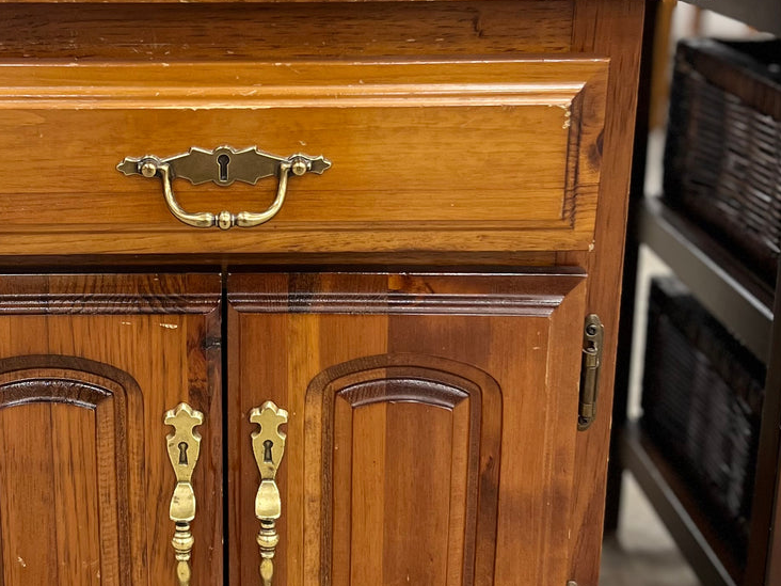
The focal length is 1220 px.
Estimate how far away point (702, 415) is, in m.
1.162
